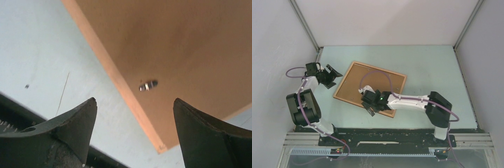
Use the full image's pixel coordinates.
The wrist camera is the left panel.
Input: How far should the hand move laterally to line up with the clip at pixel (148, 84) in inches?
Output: right 0.6
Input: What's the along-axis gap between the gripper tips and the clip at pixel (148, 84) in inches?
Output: 1.3
